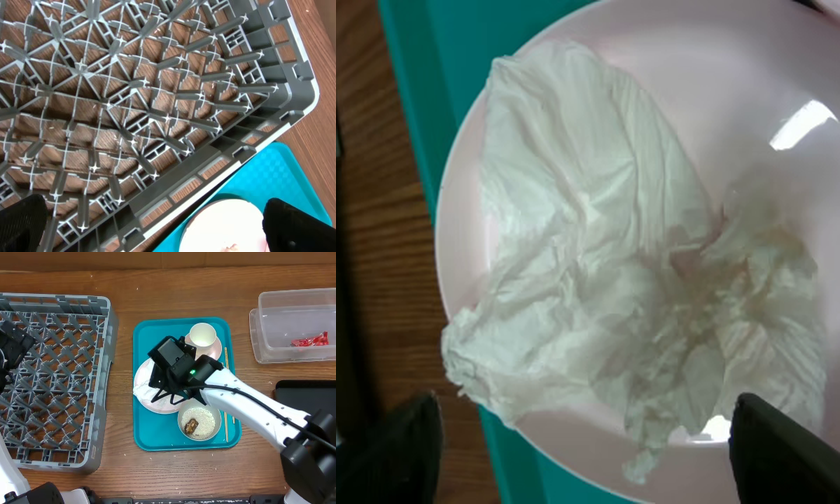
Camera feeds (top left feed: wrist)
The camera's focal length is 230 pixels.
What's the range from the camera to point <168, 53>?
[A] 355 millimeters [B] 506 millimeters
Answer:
[A] 355 millimeters
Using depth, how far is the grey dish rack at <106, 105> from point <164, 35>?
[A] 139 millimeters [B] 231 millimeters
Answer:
[A] 139 millimeters
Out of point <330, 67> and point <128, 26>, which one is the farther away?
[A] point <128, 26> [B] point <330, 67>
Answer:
[B] point <330, 67>
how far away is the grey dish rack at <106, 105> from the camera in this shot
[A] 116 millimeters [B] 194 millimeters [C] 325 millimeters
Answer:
[C] 325 millimeters
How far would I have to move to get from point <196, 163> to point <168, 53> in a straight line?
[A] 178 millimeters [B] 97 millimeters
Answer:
[A] 178 millimeters
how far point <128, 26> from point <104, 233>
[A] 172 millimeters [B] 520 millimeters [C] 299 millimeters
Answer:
[C] 299 millimeters
